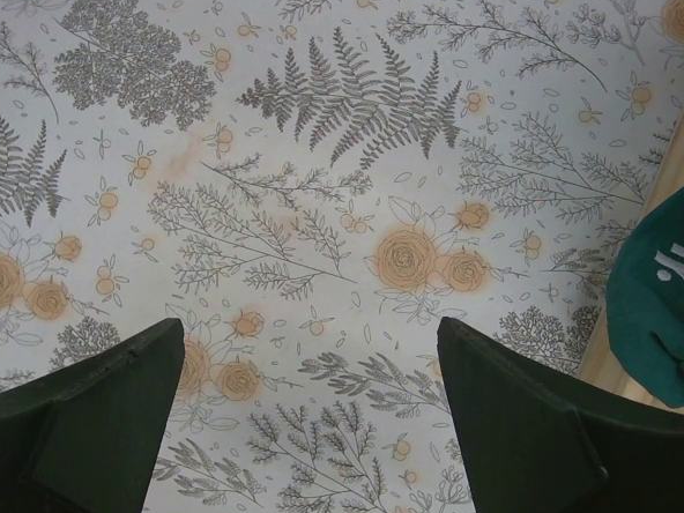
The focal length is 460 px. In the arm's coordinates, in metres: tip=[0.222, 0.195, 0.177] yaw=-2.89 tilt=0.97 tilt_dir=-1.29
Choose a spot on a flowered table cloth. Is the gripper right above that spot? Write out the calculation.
Flowered table cloth: pixel (310, 173)
Spot straight below the gripper: (323, 321)
Offset right in the picture ≈ -0.009 m
Offset up in the picture ≈ 0.102 m
Picture right, in the arm's axes = (cos(yaw), sin(yaw)) = (cos(-2.89), sin(-2.89)) = (-0.969, -0.249)
Picture up, in the arm's axes = (-sin(yaw), cos(yaw)) = (0.249, -0.969)
Move = offset right · picture right + offset up · picture up = -0.009 · (-0.969, -0.249) + 0.102 · (0.249, -0.969) = (0.034, -0.097) m
New position = tip + move = (0.222, 0.195) + (0.034, -0.097) = (0.256, 0.098) m
Distance to move = √(0.034² + (-0.097)²) = 0.103 m
Lined up (within 0.02 m)? 0.103 ≥ 0.02, so no
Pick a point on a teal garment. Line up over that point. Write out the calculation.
Teal garment: pixel (646, 280)
Spot straight below the gripper: (323, 321)
Offset right in the picture ≈ 0.183 m
Offset up in the picture ≈ 0.023 m
Picture right, in the arm's axes = (cos(yaw), sin(yaw)) = (cos(-2.89), sin(-2.89)) = (-0.969, -0.249)
Picture up, in the arm's axes = (-sin(yaw), cos(yaw)) = (0.249, -0.969)
Move = offset right · picture right + offset up · picture up = 0.183 · (-0.969, -0.249) + 0.023 · (0.249, -0.969) = (-0.172, -0.068) m
New position = tip + move = (0.222, 0.195) + (-0.172, -0.068) = (0.050, 0.127) m
Distance to move = √((-0.172)² + (-0.068)²) = 0.185 m
Lined up before the move (within 0.02 m)? 0.185 ≥ 0.02, so no
